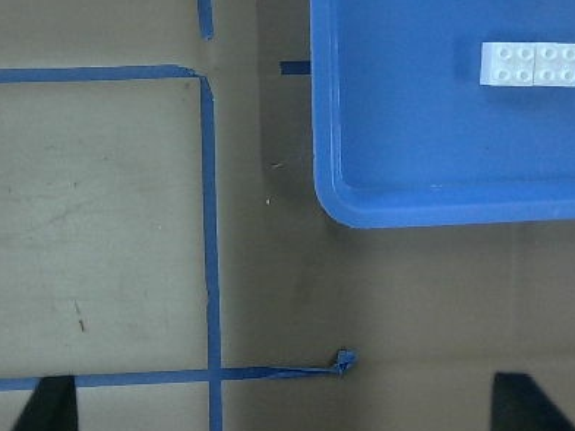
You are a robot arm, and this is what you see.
Which way is the blocks at (531, 63) from the hand, and how far along each of the hand's axes, in centimetres? Number only. Count right and down and forward as positive.
(20.3, -7.4, 35.0)

